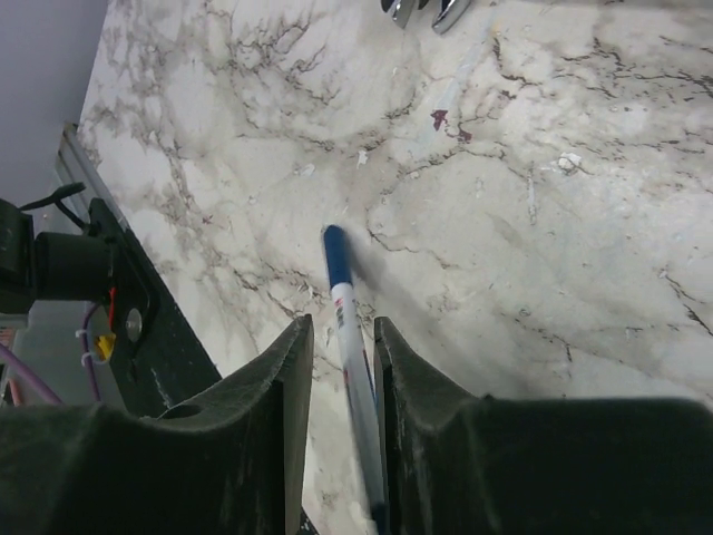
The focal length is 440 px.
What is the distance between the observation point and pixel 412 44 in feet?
0.671

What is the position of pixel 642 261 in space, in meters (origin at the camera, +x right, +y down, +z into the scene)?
(0.090, -0.003, 0.138)

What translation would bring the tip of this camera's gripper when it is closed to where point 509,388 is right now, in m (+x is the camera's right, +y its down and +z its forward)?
(0.062, 0.025, 0.016)

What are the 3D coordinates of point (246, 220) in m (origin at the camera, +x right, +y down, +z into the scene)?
(-0.074, -0.033, 0.287)

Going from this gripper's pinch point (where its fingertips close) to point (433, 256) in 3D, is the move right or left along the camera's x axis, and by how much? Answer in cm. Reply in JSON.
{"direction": "right", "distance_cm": 3.8}

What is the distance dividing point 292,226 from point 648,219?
177mm

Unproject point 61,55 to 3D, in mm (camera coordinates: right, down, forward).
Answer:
(-375, -271, 543)

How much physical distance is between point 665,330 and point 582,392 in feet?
0.109

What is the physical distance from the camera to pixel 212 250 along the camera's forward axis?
0.315 meters

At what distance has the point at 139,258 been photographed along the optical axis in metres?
0.404

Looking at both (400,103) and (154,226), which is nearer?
(400,103)

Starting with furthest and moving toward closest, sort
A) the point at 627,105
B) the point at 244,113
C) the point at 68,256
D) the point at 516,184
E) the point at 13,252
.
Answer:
the point at 68,256 → the point at 13,252 → the point at 244,113 → the point at 516,184 → the point at 627,105

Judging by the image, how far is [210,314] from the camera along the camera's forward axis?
31.2 cm

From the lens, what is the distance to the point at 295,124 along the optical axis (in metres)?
0.259

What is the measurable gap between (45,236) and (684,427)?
45.8 cm

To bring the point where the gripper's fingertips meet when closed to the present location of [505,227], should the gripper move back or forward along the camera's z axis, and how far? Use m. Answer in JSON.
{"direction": "forward", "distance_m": 0.021}

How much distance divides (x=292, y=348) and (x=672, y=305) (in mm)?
115

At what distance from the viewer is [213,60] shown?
330 mm

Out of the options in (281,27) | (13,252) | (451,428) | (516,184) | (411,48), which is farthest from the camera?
(13,252)

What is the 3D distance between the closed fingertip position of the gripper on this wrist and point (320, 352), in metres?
0.090

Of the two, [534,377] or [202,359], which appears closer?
[534,377]

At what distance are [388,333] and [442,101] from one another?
0.116 metres

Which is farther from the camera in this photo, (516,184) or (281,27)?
(281,27)

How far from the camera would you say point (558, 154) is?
6.20 inches

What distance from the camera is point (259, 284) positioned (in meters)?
0.275

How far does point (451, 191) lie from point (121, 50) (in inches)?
17.92

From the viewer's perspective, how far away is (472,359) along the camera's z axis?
176 millimetres
